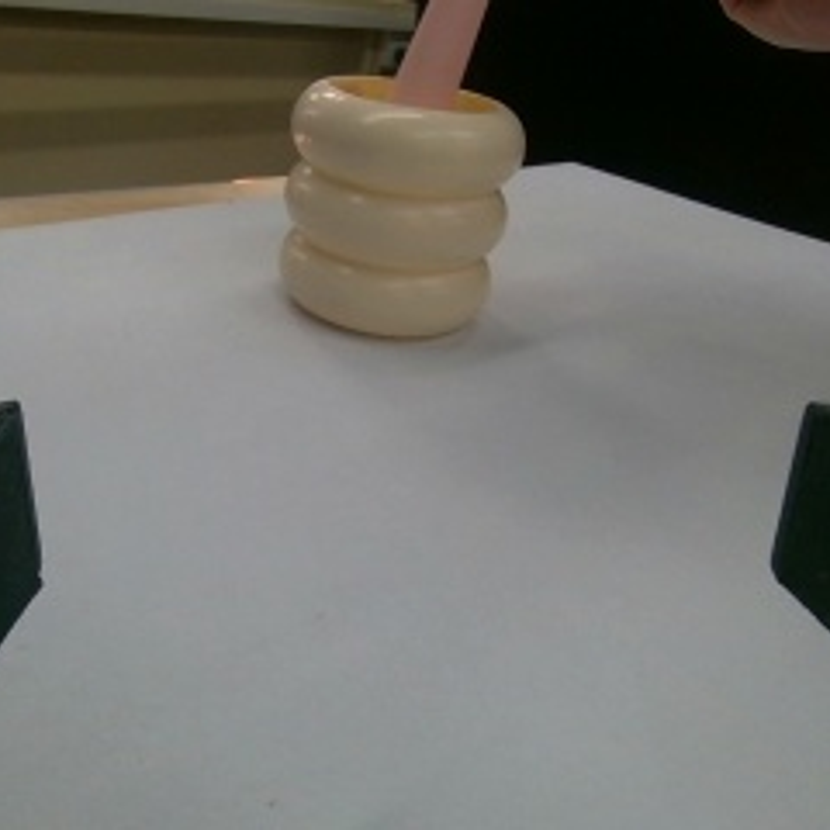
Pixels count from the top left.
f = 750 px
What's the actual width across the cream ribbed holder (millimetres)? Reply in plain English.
About 96mm, judging by the image.
